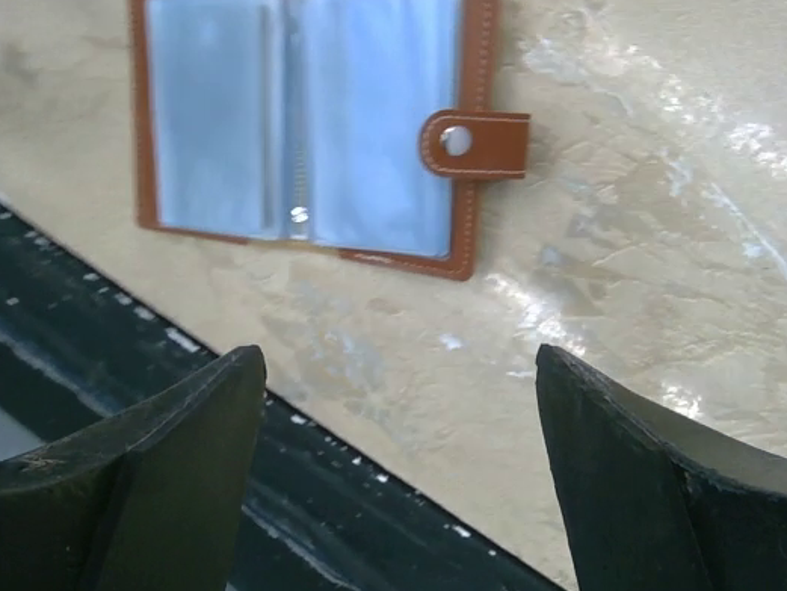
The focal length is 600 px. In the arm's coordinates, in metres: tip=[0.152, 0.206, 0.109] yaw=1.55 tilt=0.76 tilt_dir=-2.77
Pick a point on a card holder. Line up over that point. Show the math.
Card holder: pixel (302, 114)
Spot straight below the gripper: (478, 293)
Gap right in the picture ≈ -0.065 m
Gap up in the picture ≈ 0.068 m
Picture right, in the arm's axes = (cos(yaw), sin(yaw)) = (cos(1.55), sin(1.55)) = (0.021, 1.000)
Picture up, in the arm's axes = (-sin(yaw), cos(yaw)) = (-1.000, 0.021)
Move = gap right × picture right + gap up × picture up = -0.065 × (0.021, 1.000) + 0.068 × (-1.000, 0.021) = (-0.069, -0.064) m
New position = tip + move = (0.152, 0.206) + (-0.069, -0.064) = (0.083, 0.142) m
Length of the move = √((-0.069)² + (-0.064)²) = 0.094 m
Lined up to begin with (within 0.02 m)? 0.094 ≥ 0.02, so no
